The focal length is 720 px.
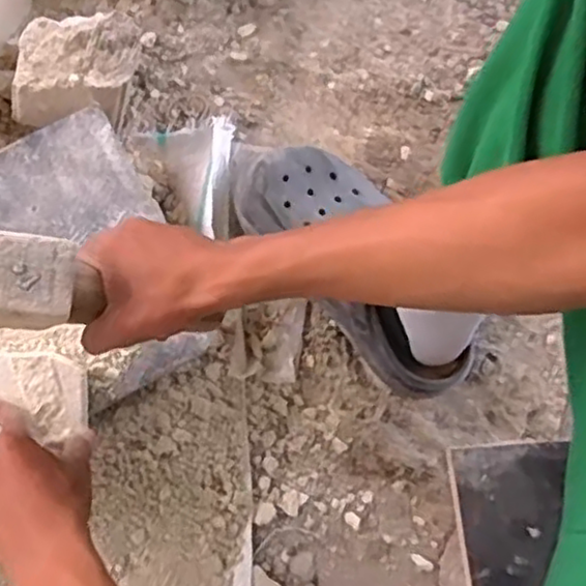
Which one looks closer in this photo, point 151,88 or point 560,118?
point 560,118

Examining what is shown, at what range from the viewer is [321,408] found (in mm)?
678

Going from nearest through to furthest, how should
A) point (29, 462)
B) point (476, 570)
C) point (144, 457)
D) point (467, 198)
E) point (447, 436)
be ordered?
point (467, 198) → point (29, 462) → point (476, 570) → point (144, 457) → point (447, 436)

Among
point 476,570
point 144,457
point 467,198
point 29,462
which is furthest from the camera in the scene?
point 144,457

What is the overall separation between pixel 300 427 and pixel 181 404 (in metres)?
0.118

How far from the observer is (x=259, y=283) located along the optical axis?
1.393ft

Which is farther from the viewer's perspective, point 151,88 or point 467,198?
point 151,88

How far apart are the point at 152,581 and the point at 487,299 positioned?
1.288ft

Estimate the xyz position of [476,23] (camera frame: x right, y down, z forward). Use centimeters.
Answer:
(19.4, -28.7, 76.2)

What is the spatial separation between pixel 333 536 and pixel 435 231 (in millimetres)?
380

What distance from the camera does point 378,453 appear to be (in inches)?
26.40

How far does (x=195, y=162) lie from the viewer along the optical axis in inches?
27.06

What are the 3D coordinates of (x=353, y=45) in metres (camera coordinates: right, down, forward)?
(0.063, -0.262, 0.749)

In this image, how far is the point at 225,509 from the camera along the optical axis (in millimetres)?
638

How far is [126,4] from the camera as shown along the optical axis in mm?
733

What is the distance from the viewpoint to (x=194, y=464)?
627mm

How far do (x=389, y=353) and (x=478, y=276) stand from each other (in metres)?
0.280

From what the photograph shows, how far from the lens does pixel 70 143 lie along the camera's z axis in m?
0.618

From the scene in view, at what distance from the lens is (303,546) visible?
2.157 ft

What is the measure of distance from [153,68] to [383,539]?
509 mm

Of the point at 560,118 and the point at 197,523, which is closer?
the point at 560,118

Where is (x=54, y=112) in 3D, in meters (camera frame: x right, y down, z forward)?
(-0.223, -0.169, 0.643)

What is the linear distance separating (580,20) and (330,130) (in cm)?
37.6
